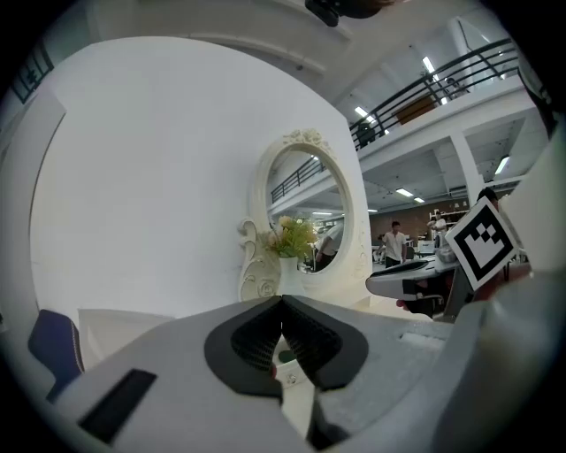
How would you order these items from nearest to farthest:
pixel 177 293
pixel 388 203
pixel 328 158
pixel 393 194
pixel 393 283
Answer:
pixel 393 283 → pixel 177 293 → pixel 328 158 → pixel 393 194 → pixel 388 203

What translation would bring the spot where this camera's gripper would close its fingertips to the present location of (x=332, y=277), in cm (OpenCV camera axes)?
(20.6, 17.3, 42.8)

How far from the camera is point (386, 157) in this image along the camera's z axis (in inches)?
85.32

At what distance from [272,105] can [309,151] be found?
0.31 meters

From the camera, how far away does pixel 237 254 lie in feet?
1.42

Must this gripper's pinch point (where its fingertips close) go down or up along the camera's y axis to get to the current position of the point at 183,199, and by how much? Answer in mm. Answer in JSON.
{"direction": "up", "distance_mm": 138}

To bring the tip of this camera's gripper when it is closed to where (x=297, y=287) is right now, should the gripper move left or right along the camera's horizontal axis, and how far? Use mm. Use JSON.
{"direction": "right", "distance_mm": 34}

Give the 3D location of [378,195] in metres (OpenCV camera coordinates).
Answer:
(3.930, -1.214, 4.756)

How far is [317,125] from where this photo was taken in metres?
0.68

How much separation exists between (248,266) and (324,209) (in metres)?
0.43

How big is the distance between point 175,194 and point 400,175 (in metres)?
4.76

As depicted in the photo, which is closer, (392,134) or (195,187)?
(195,187)

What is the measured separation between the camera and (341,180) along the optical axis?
0.66 meters

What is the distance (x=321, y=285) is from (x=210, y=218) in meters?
0.48

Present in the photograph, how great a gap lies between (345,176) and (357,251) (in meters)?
0.40

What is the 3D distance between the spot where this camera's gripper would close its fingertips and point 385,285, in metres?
0.14

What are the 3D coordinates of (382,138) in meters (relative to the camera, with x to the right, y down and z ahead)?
(2.099, -1.834, 2.119)

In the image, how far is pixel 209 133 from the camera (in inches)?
16.09

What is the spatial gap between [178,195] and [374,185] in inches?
197.61

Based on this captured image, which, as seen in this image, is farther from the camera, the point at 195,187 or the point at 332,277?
the point at 332,277

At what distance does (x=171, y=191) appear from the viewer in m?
0.36

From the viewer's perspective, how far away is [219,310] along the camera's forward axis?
0.07 metres

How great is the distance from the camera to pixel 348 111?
3.39m

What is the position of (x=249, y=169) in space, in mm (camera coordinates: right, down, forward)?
(-125, -212, 476)

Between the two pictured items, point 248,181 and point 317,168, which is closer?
point 248,181

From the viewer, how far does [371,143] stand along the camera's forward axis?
2.37 m

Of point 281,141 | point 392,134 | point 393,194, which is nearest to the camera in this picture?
point 281,141
